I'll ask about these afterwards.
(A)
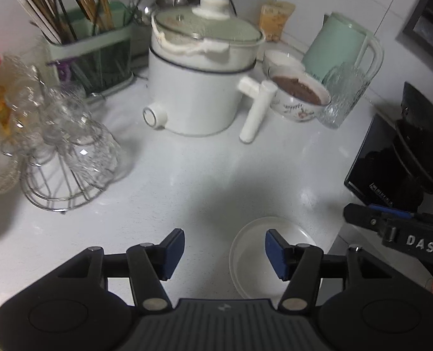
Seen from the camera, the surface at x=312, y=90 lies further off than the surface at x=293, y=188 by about 0.12 metres.
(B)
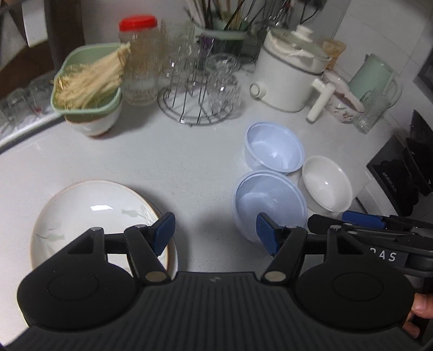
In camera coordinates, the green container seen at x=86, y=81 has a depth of 0.25 metres.
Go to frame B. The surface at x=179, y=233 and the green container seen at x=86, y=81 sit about 0.27 metres from each other.
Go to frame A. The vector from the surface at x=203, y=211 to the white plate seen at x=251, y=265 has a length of 0.10 metres.
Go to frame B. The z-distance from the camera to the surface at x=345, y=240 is 0.08 metres.
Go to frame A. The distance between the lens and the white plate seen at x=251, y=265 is 0.28 metres.
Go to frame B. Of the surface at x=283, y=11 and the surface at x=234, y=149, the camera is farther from the surface at x=283, y=11.
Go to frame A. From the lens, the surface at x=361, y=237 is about 0.35 metres away.
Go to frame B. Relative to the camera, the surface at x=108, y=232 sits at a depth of 0.24 metres.
